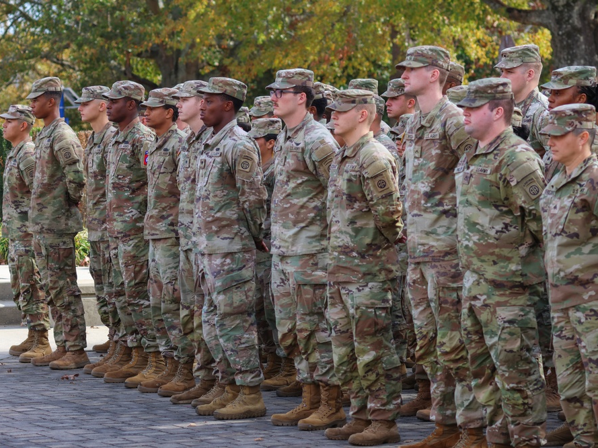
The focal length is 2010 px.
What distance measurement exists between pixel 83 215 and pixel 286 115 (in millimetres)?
21262

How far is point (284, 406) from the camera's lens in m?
16.5

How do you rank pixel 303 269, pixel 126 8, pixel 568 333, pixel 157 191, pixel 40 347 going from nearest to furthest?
pixel 568 333
pixel 303 269
pixel 157 191
pixel 40 347
pixel 126 8

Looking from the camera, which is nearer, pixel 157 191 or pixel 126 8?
pixel 157 191

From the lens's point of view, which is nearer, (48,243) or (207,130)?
(207,130)

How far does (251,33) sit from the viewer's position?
50472 millimetres

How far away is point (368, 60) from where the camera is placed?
5205cm

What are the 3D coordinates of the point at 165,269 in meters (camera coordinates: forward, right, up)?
(17.37, -1.15, -0.39)

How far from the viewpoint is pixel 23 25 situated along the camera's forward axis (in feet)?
206

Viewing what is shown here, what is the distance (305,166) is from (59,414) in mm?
2962

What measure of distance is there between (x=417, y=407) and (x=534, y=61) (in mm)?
2840

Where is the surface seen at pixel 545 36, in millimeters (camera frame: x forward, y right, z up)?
(51063, 6259, 4759)

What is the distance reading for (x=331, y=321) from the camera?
13.9 m

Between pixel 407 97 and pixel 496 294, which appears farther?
pixel 407 97

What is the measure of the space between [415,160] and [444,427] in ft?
5.74

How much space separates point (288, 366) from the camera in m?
18.0

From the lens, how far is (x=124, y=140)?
61.1ft

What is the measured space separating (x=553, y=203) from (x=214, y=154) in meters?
4.85

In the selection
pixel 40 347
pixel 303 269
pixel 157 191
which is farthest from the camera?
pixel 40 347

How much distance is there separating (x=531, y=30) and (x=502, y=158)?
42004 millimetres

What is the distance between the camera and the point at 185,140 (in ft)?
55.5

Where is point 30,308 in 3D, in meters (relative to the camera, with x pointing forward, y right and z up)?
(21.52, -2.87, -0.91)

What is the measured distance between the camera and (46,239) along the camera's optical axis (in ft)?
66.3
